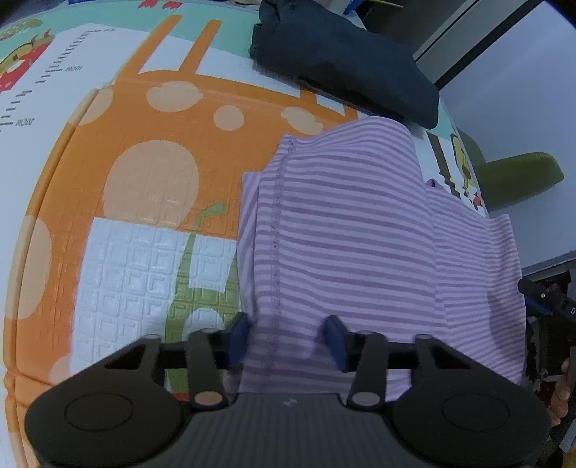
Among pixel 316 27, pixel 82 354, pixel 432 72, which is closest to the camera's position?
pixel 82 354

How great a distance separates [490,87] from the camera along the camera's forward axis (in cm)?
96.6

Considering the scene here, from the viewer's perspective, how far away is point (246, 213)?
0.626 feet

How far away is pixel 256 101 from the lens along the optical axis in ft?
0.84

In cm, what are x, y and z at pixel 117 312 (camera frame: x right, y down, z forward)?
(-11.4, 3.8, 15.2)

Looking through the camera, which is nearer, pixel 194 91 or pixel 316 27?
pixel 194 91

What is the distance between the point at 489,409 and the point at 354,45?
0.43 metres

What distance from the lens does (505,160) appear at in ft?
2.44

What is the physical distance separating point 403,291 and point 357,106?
269 mm

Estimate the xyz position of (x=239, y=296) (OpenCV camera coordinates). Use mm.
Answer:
(-34, 29, 184)

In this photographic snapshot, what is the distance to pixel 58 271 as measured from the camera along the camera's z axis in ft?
0.46

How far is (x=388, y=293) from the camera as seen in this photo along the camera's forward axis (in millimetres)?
179

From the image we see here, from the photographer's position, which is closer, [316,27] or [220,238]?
[220,238]

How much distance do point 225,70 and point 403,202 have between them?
25.3cm

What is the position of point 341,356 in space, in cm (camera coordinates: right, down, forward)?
(2.3, 4.3, 10.8)

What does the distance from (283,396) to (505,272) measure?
39.9cm

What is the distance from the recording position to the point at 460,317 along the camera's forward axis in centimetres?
24.5

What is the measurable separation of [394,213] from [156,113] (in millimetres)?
223

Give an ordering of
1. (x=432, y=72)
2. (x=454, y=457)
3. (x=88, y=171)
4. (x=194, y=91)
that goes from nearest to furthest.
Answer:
(x=454, y=457), (x=88, y=171), (x=194, y=91), (x=432, y=72)

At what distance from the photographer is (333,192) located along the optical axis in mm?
190

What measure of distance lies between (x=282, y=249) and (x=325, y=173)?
66 millimetres

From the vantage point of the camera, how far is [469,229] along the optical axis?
0.995 feet

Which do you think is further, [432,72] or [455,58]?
[432,72]
